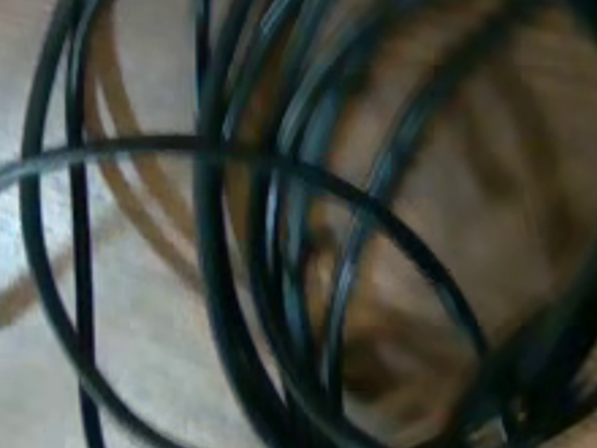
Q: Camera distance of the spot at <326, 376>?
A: Approximately 161 millimetres.
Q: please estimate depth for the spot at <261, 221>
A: The spot at <261, 221> sits about 158 millimetres away.
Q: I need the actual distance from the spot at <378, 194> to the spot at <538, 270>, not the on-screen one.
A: I get 30 millimetres.
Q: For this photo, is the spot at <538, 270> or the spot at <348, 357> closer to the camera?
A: The spot at <538, 270> is nearer.
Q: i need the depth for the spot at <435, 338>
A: Close to 153 millimetres.
